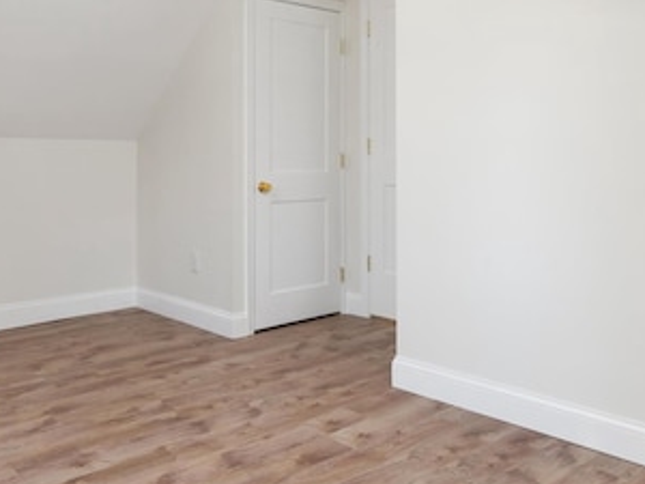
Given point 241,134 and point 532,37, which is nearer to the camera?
point 532,37

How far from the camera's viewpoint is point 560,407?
2.66 m

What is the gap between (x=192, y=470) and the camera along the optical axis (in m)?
2.42

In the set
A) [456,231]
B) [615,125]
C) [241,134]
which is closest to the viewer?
[615,125]

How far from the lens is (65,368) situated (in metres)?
3.51

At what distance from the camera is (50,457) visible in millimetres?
2531

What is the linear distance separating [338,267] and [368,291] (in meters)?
0.26

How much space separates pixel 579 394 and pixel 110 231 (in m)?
3.22

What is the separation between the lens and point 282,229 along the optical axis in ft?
13.8

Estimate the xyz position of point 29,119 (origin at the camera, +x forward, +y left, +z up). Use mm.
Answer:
(4096, 1787, 754)

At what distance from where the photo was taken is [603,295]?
8.19 feet

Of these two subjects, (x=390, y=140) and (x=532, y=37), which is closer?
(x=532, y=37)

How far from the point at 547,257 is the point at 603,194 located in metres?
0.32

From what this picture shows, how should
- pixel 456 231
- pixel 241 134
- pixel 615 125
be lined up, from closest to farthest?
pixel 615 125 < pixel 456 231 < pixel 241 134

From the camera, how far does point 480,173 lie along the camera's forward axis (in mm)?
2807

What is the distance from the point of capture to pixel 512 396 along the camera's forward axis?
9.19 ft

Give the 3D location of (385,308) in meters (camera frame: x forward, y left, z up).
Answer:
(4.39, -0.40, -0.40)

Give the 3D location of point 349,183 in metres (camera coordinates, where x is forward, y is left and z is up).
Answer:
(4.48, -0.17, 0.39)

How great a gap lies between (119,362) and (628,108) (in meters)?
2.67

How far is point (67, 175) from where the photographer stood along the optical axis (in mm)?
4448

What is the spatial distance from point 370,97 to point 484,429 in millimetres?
2255

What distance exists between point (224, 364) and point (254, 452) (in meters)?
1.05

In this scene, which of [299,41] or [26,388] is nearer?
[26,388]
